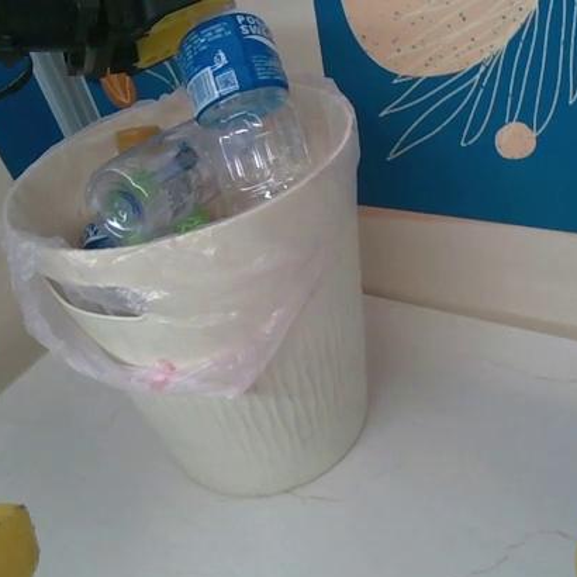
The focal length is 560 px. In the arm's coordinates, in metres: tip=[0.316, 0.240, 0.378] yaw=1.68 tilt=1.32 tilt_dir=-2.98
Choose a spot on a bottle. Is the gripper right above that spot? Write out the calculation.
Bottle: at (238, 90)
Where the gripper would land: below the image
Offset right in the image ≈ -0.044 m
Offset up in the image ≈ 0.298 m
Image right, in the arm's axes = (cos(yaw), sin(yaw)) = (cos(1.68), sin(1.68)) = (-0.109, 0.994)
Image up, in the arm's axes = (-sin(yaw), cos(yaw)) = (-0.994, -0.109)
Move = offset right × image right + offset up × image up = -0.044 × (-0.109, 0.994) + 0.298 × (-0.994, -0.109) = (-0.291, -0.076) m
New position = tip + move = (0.316, 0.240) + (-0.291, -0.076) = (0.025, 0.164) m
Length of the move = √((-0.291)² + (-0.076)²) = 0.301 m
Lined up (within 0.02 m)? 0.301 ≥ 0.02, so no
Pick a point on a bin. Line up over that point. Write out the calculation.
Bin: at (238, 359)
Where the gripper would land: below the image
Offset right in the image ≈ -0.074 m
Offset up in the image ≈ 0.221 m
Image right, in the arm's axes = (cos(yaw), sin(yaw)) = (cos(1.68), sin(1.68)) = (-0.109, 0.994)
Image up, in the arm's axes = (-sin(yaw), cos(yaw)) = (-0.994, -0.109)
Move = offset right × image right + offset up × image up = -0.074 × (-0.109, 0.994) + 0.221 × (-0.994, -0.109) = (-0.212, -0.098) m
New position = tip + move = (0.316, 0.240) + (-0.212, -0.098) = (0.104, 0.142) m
Length of the move = √((-0.212)² + (-0.098)²) = 0.234 m
Lined up already (within 0.02 m)? 0.234 ≥ 0.02, so no
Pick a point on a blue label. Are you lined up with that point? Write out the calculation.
Blue label: at (230, 56)
Where the gripper would land: below the image
Offset right in the image ≈ -0.046 m
Offset up in the image ≈ 0.309 m
Image right, in the arm's axes = (cos(yaw), sin(yaw)) = (cos(1.68), sin(1.68)) = (-0.109, 0.994)
Image up, in the arm's axes = (-sin(yaw), cos(yaw)) = (-0.994, -0.109)
Move = offset right × image right + offset up × image up = -0.046 × (-0.109, 0.994) + 0.309 × (-0.994, -0.109) = (-0.302, -0.079) m
New position = tip + move = (0.316, 0.240) + (-0.302, -0.079) = (0.014, 0.161) m
Length of the move = √((-0.302)² + (-0.079)²) = 0.312 m
Lined up (within 0.02 m)? 0.312 ≥ 0.02, so no
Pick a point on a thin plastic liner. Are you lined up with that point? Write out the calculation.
Thin plastic liner: at (189, 313)
Where the gripper would land: below the image
Offset right in the image ≈ -0.093 m
Offset up in the image ≈ 0.217 m
Image right, in the arm's axes = (cos(yaw), sin(yaw)) = (cos(1.68), sin(1.68)) = (-0.109, 0.994)
Image up, in the arm's axes = (-sin(yaw), cos(yaw)) = (-0.994, -0.109)
Move = offset right × image right + offset up × image up = -0.093 × (-0.109, 0.994) + 0.217 × (-0.994, -0.109) = (-0.206, -0.116) m
New position = tip + move = (0.316, 0.240) + (-0.206, -0.116) = (0.110, 0.124) m
Length of the move = √((-0.206)² + (-0.116)²) = 0.236 m
Lined up (within 0.02 m)? 0.236 ≥ 0.02, so no
